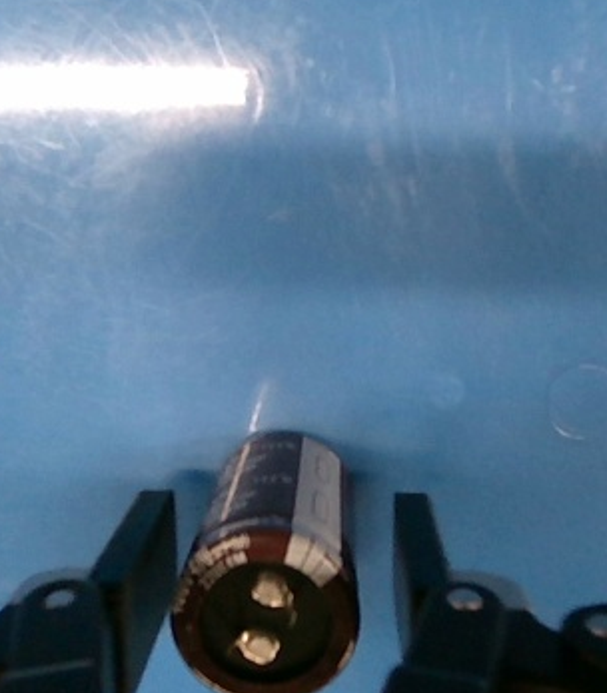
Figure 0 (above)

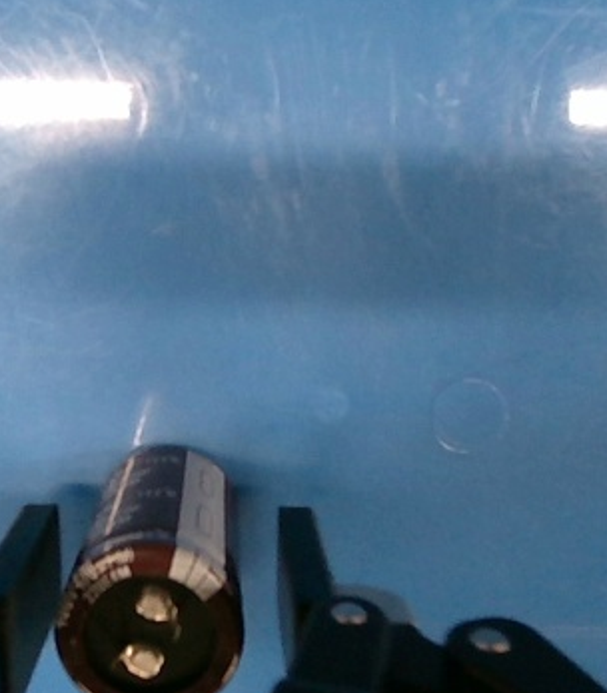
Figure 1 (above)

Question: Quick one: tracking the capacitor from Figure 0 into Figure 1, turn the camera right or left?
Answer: left

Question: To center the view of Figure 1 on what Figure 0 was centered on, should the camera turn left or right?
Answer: left

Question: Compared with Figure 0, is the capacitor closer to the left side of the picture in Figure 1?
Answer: yes

